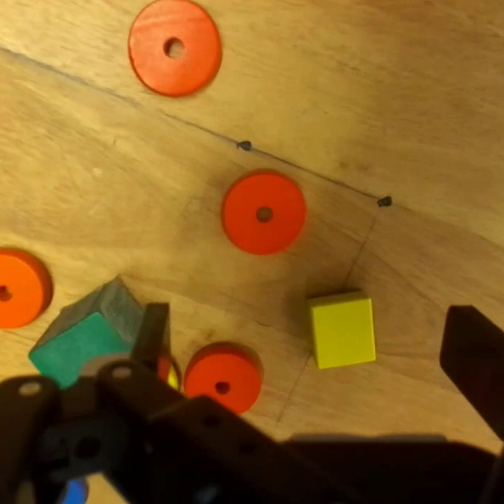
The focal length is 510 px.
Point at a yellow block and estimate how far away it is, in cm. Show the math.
Location: (344, 330)
Edges: (338, 293), (348, 365)
Size in the image = sqrt((348 - 338)^2 + (365 - 293)^2) = 73 px
Real size ≈ 3.4 cm
Distance from the camera = focal length * real size / size in the image = 510 * 3.4 / 73 = 23.8 cm
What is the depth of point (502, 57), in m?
0.21
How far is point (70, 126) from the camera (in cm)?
22.2
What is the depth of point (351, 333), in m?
0.23
